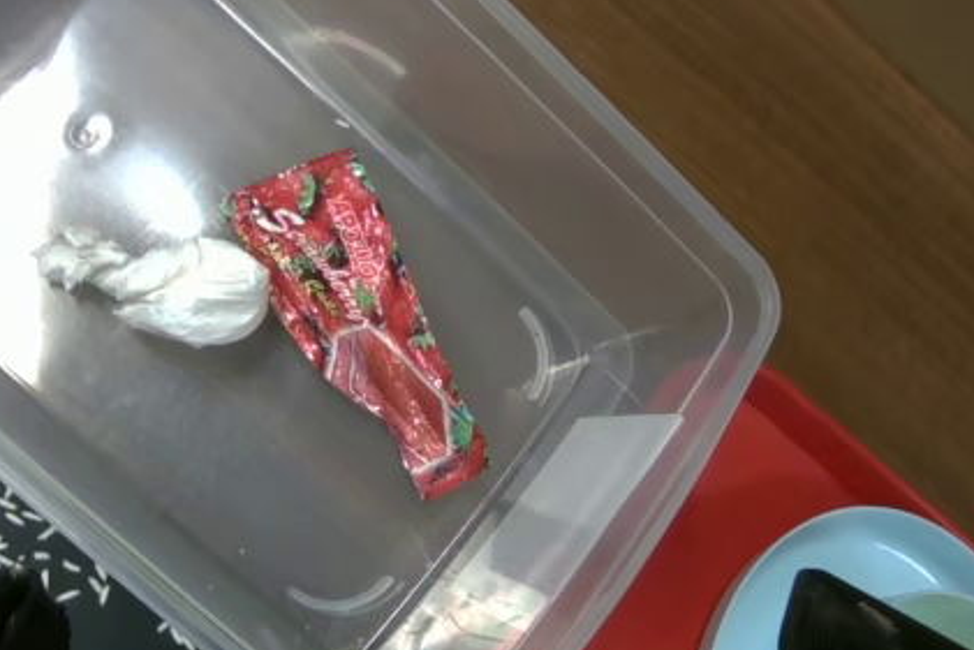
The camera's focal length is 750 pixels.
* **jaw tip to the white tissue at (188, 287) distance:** 6.9 inches
